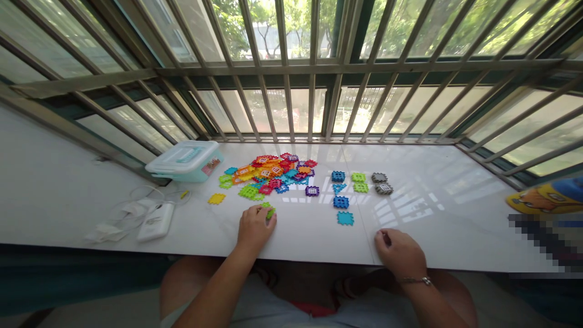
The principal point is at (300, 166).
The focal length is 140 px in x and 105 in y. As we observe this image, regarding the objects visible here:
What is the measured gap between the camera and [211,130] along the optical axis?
0.870 m

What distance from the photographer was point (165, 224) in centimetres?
45.7

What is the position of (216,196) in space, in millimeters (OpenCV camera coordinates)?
(-322, 155, 543)

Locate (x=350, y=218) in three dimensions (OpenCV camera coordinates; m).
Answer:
(0.163, 0.227, 0.462)

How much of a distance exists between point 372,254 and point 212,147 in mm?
743

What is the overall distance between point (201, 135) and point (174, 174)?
44.5 cm

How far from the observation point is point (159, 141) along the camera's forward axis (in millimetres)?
1209

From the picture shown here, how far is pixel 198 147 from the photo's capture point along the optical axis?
613mm

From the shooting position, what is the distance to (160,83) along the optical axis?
0.560 m

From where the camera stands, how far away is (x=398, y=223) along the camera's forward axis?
156.4 cm

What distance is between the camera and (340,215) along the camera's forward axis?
0.468 meters

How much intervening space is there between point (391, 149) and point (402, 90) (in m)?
8.924

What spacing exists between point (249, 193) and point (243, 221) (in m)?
0.148

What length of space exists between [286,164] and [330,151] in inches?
16.35

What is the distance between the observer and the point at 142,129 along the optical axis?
3.582 feet

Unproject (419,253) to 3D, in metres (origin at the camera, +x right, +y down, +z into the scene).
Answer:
(0.297, 0.287, 0.352)

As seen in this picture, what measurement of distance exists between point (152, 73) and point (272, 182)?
680 millimetres

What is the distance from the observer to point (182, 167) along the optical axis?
50.7 centimetres
